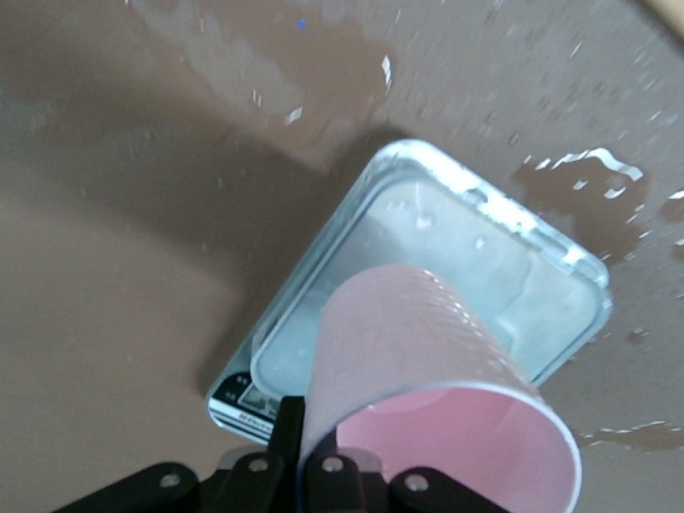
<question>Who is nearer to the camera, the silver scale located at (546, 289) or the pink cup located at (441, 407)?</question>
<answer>pink cup</answer>
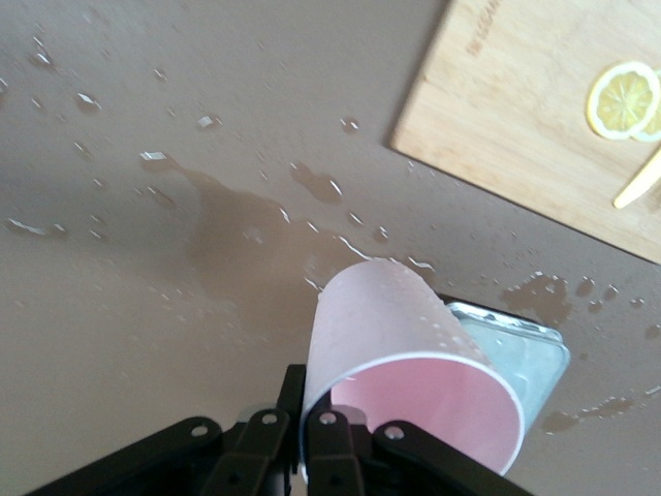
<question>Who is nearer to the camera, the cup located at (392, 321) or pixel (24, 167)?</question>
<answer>cup located at (392, 321)</answer>
